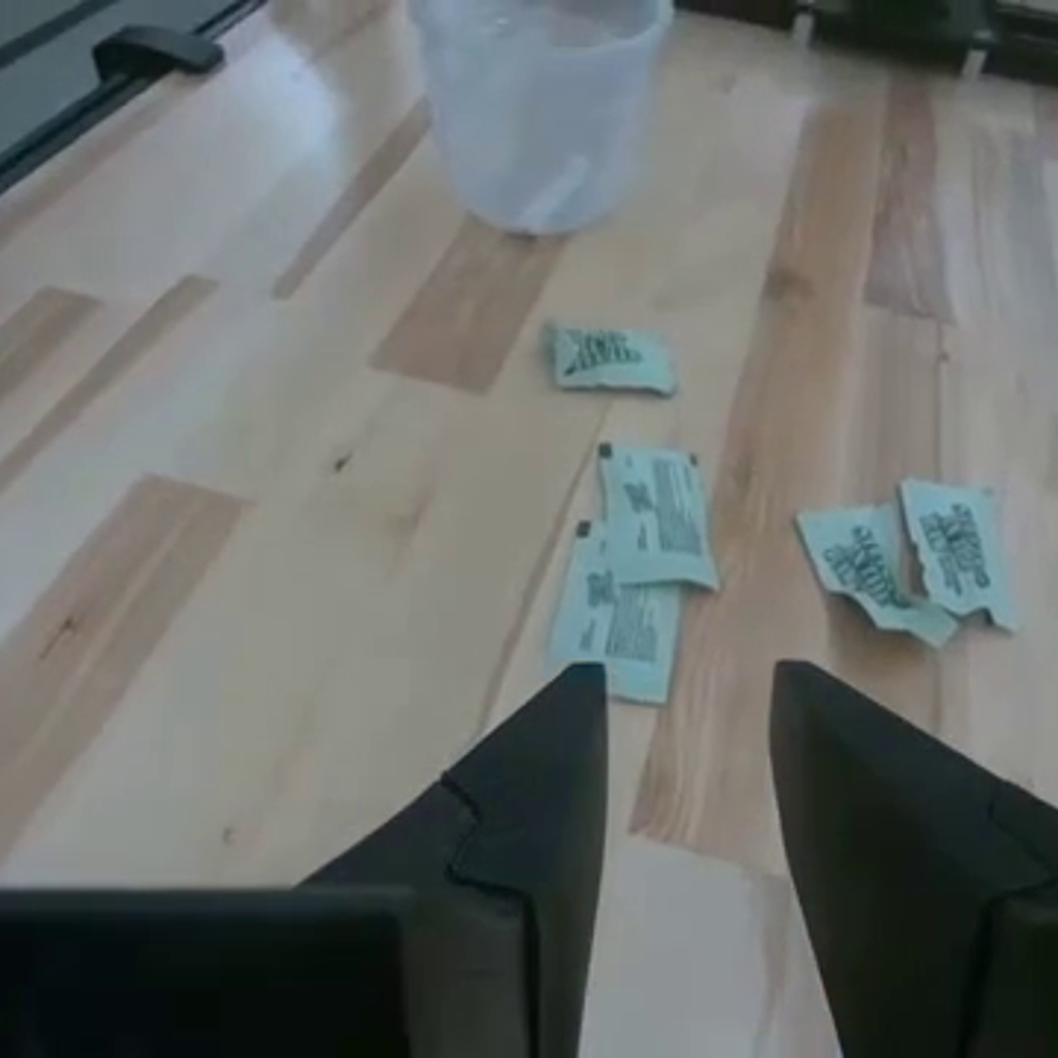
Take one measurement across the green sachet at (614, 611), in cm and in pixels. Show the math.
Physical span ≈ 3.5 cm
Edge pixels: (562, 599), (676, 627)
Span in pixels = sqrt((676 - 562)^2 + (627 - 599)^2) = 117 px
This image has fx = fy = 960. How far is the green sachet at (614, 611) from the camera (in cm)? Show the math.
Depth = focal length * physical span / span in pixels = 960 * 3.5 / 117 = 28.7 cm
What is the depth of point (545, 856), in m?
0.06
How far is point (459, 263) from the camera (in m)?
0.40
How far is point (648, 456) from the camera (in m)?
0.33
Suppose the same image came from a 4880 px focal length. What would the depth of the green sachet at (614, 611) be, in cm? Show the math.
Depth = focal length * physical span / span in pixels = 4880 * 3.5 / 117 = 146.0 cm
